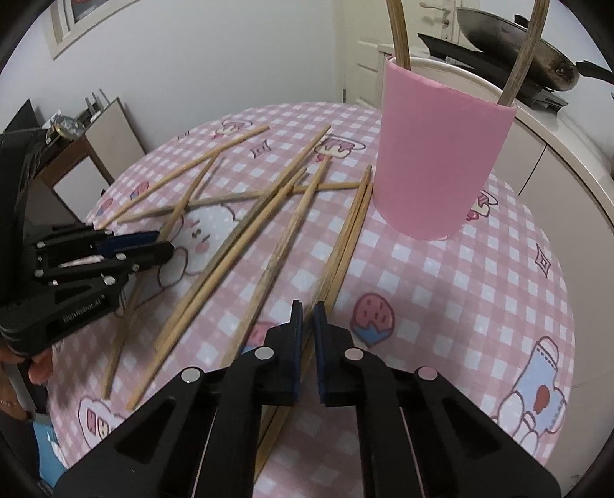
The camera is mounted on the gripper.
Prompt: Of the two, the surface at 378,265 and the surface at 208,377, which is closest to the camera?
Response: the surface at 208,377

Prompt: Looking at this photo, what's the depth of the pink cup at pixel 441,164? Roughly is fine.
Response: approx. 0.10 metres

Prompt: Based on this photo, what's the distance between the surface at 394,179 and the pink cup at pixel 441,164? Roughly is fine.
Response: approx. 0.04 metres

